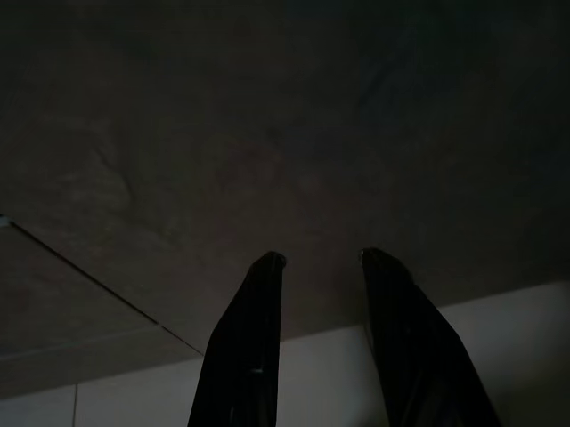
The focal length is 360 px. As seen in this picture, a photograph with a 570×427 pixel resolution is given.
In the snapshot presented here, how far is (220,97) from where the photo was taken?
0.567 feet

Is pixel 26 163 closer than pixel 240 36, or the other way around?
pixel 240 36

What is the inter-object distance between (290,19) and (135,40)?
0.062 meters

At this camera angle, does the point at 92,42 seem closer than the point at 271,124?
Yes

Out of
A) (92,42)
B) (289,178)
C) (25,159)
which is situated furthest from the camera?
(289,178)

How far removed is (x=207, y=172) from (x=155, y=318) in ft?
0.966

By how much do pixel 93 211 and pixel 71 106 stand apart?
0.302 ft

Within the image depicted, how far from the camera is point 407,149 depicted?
241 mm

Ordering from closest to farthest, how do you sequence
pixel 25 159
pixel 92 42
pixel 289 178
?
pixel 92 42
pixel 25 159
pixel 289 178

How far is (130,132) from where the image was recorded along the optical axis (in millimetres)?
181

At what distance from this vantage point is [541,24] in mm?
174

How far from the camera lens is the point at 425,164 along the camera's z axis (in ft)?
0.855

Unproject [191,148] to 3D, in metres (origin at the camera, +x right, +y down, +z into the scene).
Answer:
(-0.054, -0.034, 0.200)

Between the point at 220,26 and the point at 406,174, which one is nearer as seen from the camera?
the point at 220,26

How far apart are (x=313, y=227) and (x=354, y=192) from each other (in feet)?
0.178

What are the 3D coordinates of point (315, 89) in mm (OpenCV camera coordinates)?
(13, -60, 181)

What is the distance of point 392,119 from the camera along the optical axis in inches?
8.34

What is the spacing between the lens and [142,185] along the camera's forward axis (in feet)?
0.722

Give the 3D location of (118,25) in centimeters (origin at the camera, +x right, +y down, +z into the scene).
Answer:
(-6.4, -6.9, 13.5)

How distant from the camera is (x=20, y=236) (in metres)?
0.242

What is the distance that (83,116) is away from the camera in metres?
0.167

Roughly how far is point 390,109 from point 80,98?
15.5 cm

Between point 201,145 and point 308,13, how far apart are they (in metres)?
0.089
